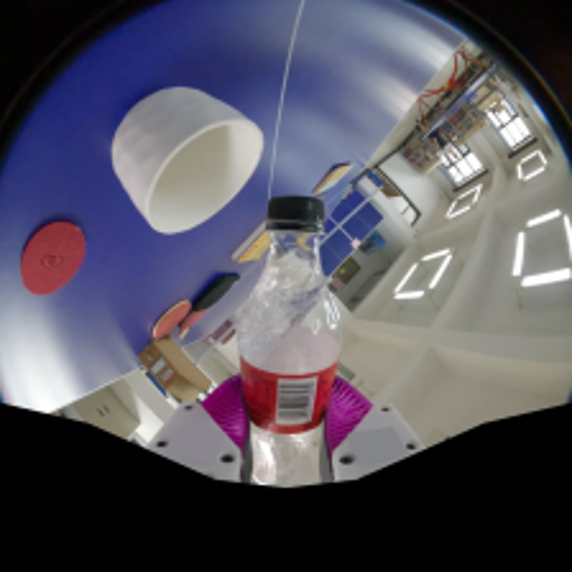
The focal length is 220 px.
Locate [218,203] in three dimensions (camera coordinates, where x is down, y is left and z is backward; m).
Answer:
(-0.065, 0.053, -0.161)

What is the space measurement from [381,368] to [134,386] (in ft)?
15.064

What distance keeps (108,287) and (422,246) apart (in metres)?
8.171

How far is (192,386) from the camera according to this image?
2.304ft

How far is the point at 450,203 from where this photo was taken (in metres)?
7.347

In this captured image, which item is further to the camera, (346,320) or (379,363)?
(346,320)

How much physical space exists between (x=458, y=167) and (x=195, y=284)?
10446 mm

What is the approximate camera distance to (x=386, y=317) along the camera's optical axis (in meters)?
5.942

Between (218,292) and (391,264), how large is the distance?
9.547 m

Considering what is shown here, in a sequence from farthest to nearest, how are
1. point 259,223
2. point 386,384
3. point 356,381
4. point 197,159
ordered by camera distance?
1. point 356,381
2. point 386,384
3. point 259,223
4. point 197,159

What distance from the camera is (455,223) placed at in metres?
4.677

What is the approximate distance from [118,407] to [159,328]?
2819 millimetres

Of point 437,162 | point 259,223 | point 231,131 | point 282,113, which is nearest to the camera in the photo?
point 231,131

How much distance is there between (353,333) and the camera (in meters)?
6.175

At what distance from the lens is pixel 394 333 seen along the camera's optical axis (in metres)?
3.869

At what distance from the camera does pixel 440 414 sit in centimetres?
214.8

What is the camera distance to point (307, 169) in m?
0.525

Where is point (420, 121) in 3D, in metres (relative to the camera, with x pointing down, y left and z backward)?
(-5.327, -4.342, -4.626)

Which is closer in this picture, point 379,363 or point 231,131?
point 231,131

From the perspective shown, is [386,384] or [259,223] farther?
[386,384]

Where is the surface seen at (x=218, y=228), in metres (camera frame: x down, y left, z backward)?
(-0.113, 0.135, -0.421)

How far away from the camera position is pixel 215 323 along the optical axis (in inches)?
66.42

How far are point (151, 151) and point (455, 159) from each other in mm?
10371
